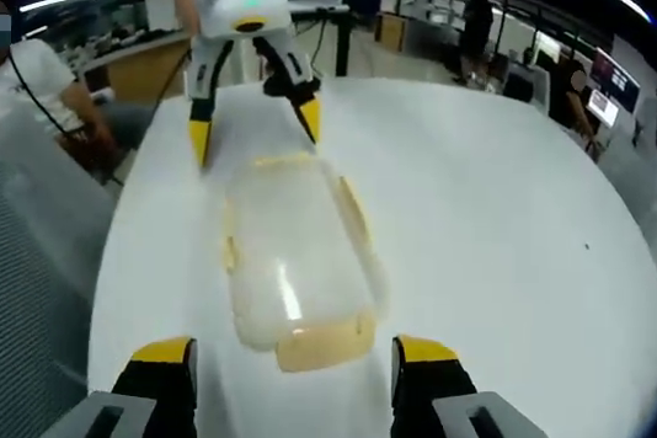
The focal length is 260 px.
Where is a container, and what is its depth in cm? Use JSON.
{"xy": [294, 258], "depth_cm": 19.9}
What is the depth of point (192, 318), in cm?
16.5
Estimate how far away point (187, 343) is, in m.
0.098
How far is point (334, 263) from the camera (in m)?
0.196
